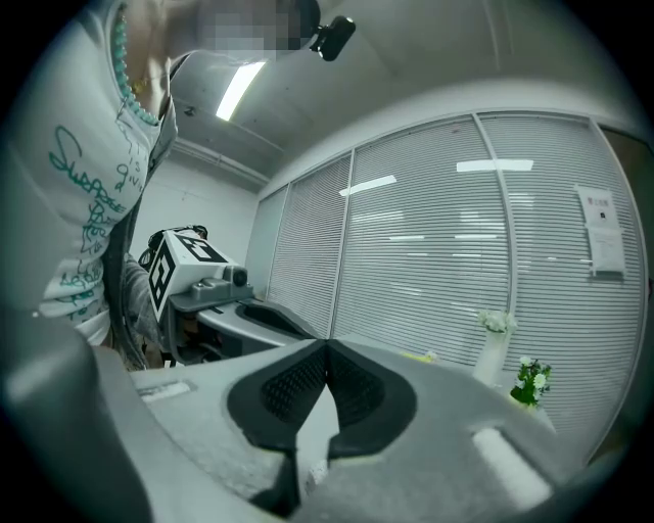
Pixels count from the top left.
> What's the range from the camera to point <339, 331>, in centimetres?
114.0 centimetres
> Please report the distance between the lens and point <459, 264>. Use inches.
27.8 inches
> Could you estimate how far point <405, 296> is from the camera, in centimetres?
88.2 centimetres
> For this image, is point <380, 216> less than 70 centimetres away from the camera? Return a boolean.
False
